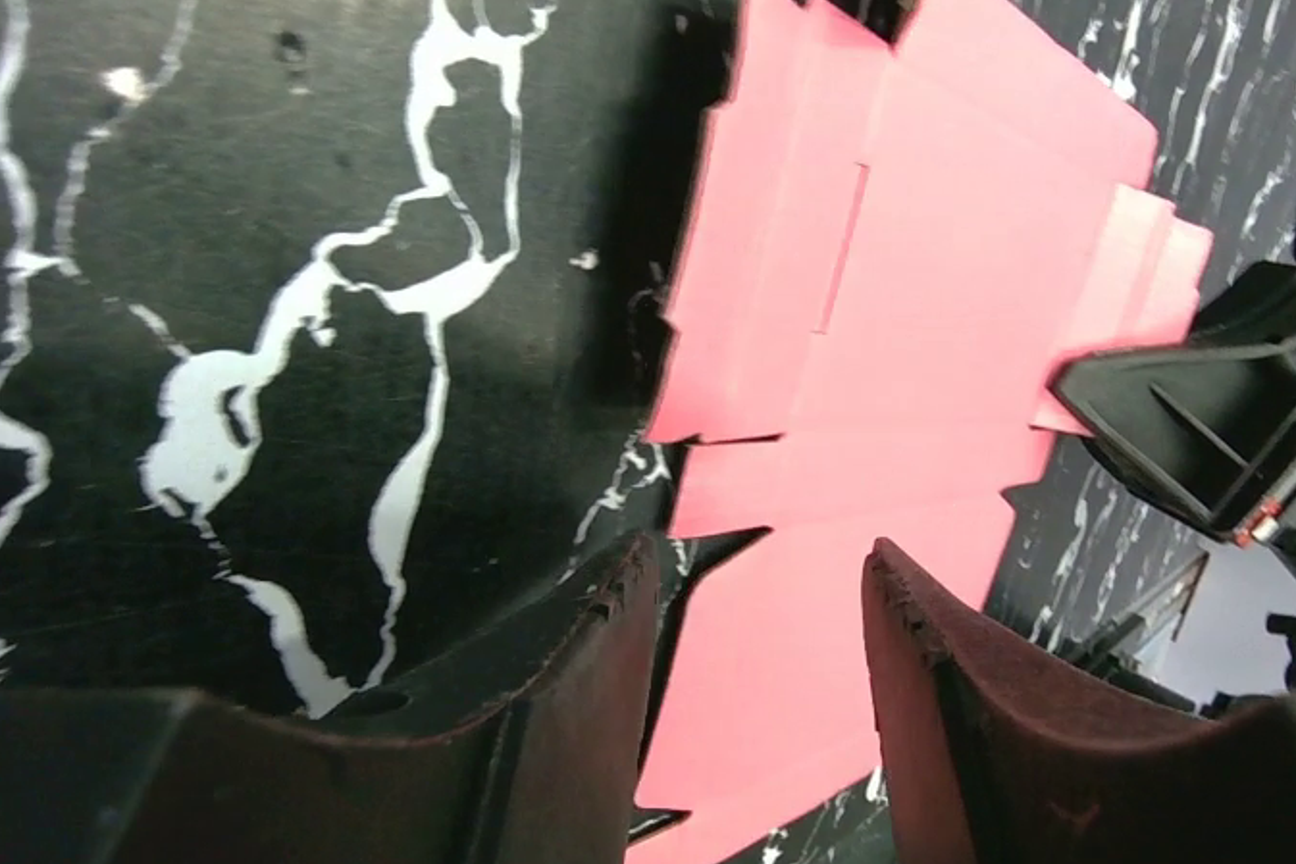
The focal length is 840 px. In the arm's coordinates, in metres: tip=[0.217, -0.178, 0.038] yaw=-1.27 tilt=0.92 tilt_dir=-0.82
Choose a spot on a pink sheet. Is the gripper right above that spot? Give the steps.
Pink sheet: pixel (934, 245)
Spot straight below the gripper: (658, 498)
Offset right in the image ≈ 0.084 m
Offset up in the image ≈ 0.034 m
Image right, in the arm's axes = (cos(yaw), sin(yaw)) = (cos(-1.27), sin(-1.27)) = (0.296, -0.955)
Image up, in the arm's axes = (-sin(yaw), cos(yaw)) = (0.955, 0.296)
Move = offset right · image right + offset up · image up = 0.084 · (0.296, -0.955) + 0.034 · (0.955, 0.296) = (0.057, -0.070) m
New position = tip + move = (0.217, -0.178) + (0.057, -0.070) = (0.274, -0.248) m
Length of the move = √(0.057² + (-0.070)²) = 0.090 m
Lined up (within 0.02 m)? 0.090 ≥ 0.02, so no
